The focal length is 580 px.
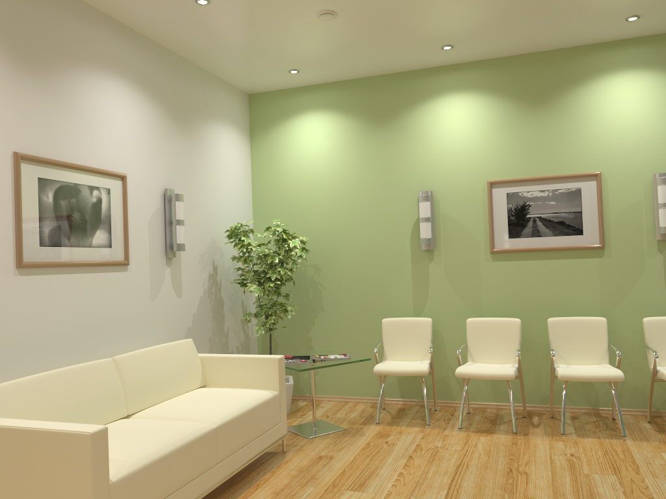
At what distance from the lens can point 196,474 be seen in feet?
10.7

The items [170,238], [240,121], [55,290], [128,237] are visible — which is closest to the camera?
[55,290]

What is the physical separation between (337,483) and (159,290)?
211 cm

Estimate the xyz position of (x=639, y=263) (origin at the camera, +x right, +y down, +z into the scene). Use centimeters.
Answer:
(271, 12, 510)

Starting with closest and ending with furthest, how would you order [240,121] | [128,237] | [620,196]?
[128,237] < [620,196] < [240,121]

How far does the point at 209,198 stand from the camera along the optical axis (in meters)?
5.52

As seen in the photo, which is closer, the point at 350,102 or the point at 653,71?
the point at 653,71

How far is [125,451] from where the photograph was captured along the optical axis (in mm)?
2950

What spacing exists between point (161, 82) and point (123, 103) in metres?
0.58

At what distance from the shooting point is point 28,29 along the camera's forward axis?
3.60 metres

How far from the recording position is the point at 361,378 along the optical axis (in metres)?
5.94

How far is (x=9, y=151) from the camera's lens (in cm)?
343

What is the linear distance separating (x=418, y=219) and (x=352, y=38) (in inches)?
73.1

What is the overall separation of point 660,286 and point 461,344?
1.81 m

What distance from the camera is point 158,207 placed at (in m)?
4.77

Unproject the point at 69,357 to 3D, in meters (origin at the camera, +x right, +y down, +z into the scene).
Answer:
(-1.73, 0.71, 3.80)

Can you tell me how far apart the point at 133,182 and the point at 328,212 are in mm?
2189

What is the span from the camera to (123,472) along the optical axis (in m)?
2.73

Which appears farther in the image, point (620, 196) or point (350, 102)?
point (350, 102)

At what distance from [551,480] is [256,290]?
294 centimetres

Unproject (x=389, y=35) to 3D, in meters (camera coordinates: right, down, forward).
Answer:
(0.48, -1.81, 4.88)

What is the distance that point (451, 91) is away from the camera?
5.66 m
